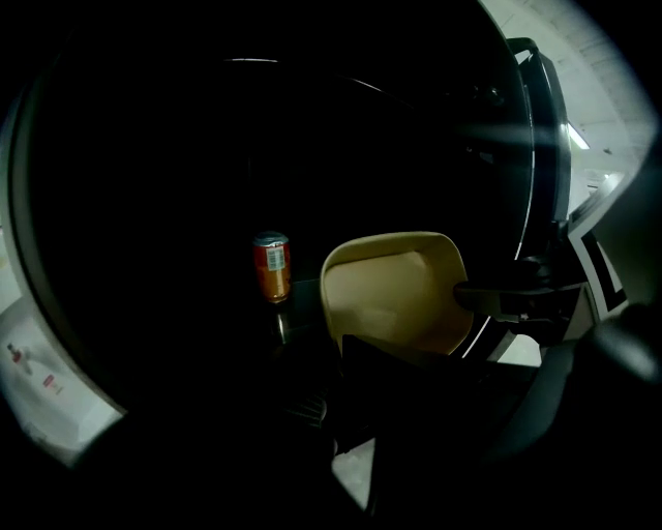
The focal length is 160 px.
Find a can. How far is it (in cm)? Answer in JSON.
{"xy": [270, 247], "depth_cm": 22.5}
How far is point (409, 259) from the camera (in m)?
0.19
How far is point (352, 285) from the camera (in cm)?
16.7
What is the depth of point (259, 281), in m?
0.24
